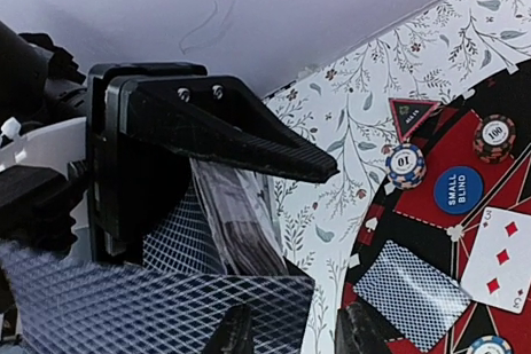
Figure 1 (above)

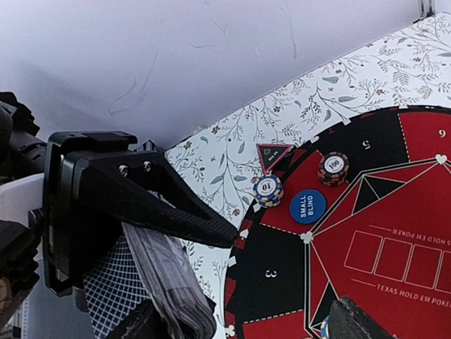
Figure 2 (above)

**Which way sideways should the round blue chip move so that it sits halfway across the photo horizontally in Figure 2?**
Left

